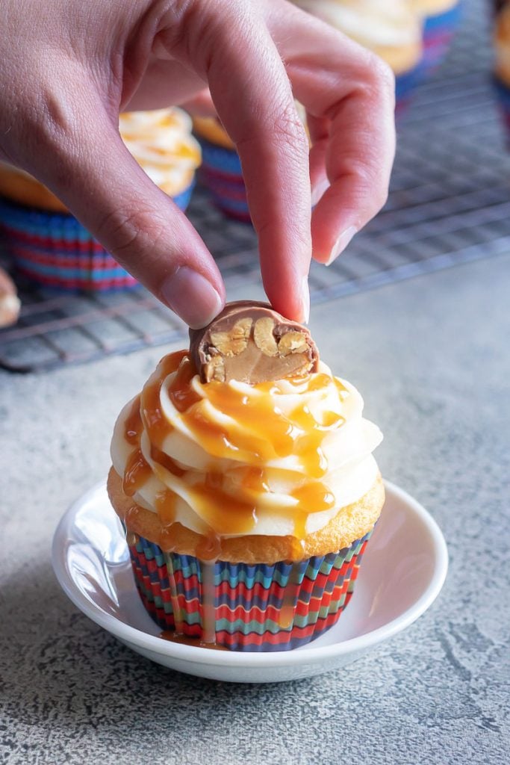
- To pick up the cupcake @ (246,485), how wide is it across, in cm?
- 7.0 centimeters
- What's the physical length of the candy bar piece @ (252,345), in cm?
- 3.2 centimeters
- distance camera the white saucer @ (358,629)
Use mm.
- 393 millimeters
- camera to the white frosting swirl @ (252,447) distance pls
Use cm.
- 36.4 centimeters
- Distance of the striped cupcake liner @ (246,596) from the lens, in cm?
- 37.6 centimeters
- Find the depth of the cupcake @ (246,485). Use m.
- 0.362 meters
